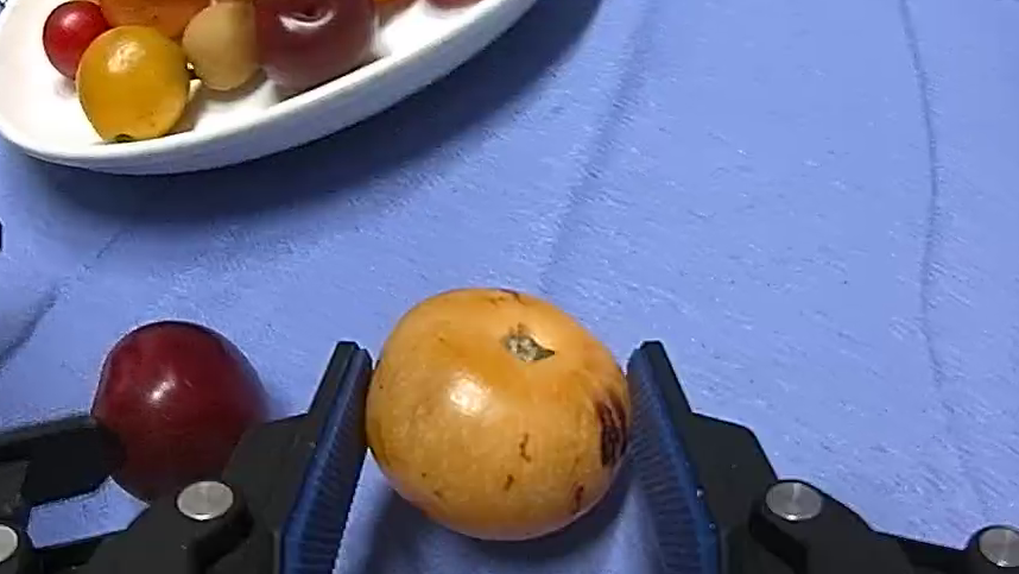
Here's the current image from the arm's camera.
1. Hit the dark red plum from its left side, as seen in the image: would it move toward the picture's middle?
yes
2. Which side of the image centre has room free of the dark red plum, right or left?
right
